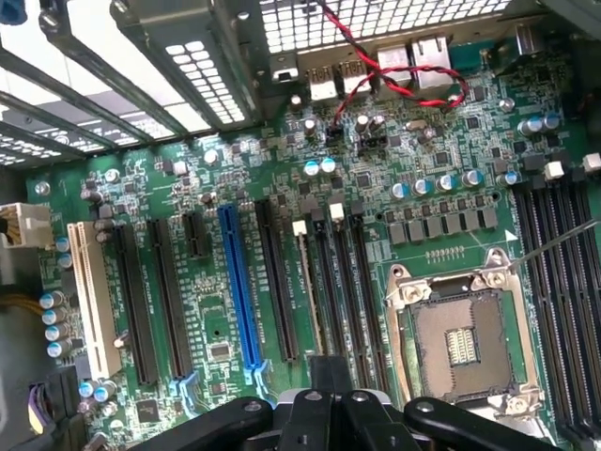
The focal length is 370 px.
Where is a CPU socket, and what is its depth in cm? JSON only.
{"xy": [461, 343], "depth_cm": 20.8}
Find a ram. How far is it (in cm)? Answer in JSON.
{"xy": [309, 291], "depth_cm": 20.5}
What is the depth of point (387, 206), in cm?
21.0
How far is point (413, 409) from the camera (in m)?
0.093
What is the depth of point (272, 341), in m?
0.211
